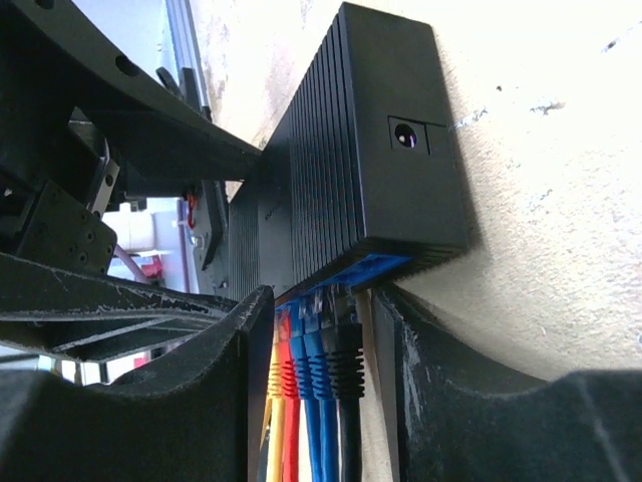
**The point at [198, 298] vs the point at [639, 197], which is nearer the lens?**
The point at [639, 197].

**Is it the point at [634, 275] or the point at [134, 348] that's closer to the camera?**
The point at [634, 275].

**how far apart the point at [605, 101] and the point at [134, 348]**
0.179m.

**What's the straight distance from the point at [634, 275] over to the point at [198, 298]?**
0.131m.

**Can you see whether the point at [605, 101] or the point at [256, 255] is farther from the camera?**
The point at [256, 255].

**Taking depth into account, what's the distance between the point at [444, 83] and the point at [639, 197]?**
0.060m.

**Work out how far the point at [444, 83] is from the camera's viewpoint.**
0.118m.

